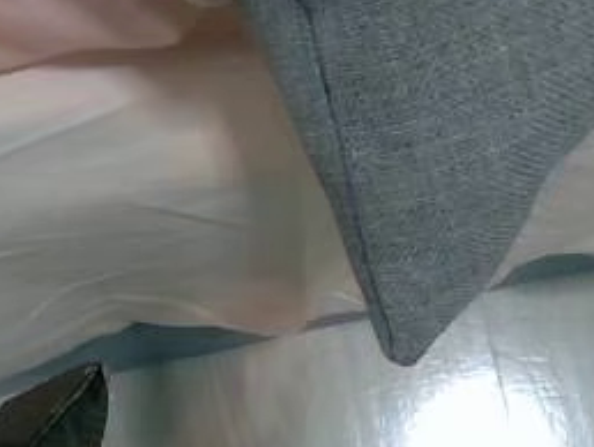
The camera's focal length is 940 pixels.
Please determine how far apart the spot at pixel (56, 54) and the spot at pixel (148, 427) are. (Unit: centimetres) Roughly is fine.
Looks like 50 centimetres.
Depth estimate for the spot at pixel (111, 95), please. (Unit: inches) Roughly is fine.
10 inches, roughly.
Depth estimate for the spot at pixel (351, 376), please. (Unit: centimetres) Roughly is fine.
About 69 centimetres.
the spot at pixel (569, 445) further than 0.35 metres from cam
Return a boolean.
True
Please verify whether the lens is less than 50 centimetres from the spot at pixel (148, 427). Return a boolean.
False
